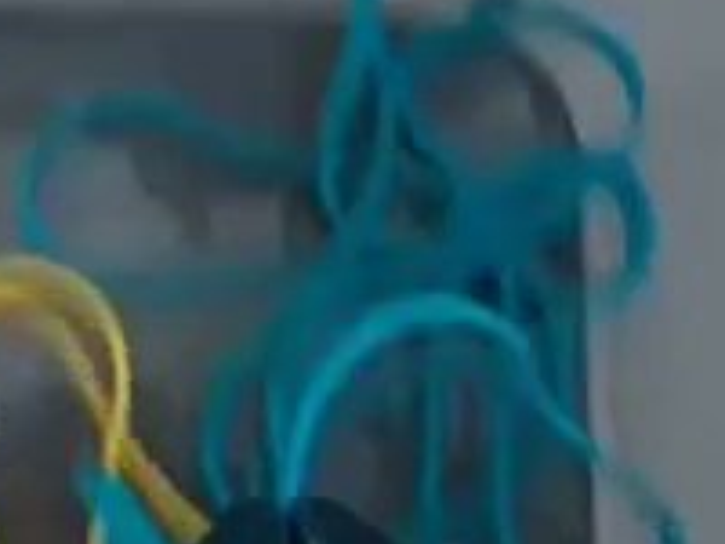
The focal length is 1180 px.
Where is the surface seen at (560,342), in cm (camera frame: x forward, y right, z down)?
(18.2, 2.9, 1.1)

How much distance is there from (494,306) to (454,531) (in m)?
0.03

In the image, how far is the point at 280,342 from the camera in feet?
0.55

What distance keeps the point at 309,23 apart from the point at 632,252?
0.199ft

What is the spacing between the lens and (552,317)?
0.18m

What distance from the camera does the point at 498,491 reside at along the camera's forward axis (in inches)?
6.82

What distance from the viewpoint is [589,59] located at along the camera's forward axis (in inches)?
7.60

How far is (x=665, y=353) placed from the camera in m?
0.19

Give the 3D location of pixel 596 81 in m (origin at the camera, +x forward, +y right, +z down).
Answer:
(0.193, 0.036, -0.029)

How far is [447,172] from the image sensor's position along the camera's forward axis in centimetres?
18.0

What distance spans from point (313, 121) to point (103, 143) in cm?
3.1

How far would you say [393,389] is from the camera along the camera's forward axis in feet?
0.57

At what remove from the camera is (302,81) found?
17.8cm

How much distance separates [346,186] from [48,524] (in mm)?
65

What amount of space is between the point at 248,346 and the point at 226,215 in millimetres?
19

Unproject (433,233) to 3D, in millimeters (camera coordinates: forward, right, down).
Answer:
(178, 10, -5)

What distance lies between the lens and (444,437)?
17.3 centimetres
